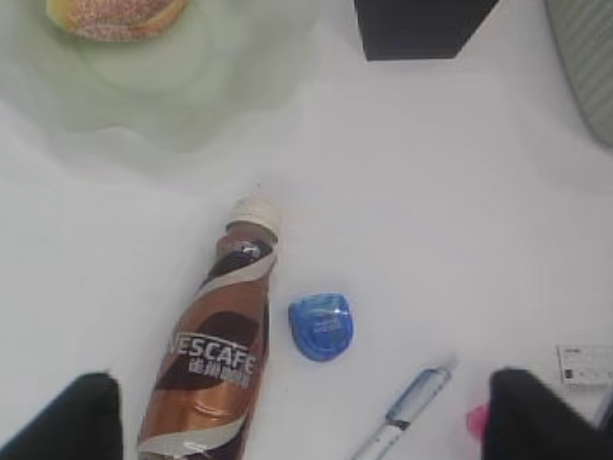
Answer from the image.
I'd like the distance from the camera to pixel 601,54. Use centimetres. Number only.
59.2
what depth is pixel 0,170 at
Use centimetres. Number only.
52.7
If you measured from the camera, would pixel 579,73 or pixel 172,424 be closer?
pixel 172,424
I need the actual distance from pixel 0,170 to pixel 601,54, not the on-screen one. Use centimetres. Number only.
40.7
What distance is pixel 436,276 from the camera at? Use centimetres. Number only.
57.3
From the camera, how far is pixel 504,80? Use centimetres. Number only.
64.1
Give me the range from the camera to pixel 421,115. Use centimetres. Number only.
61.3
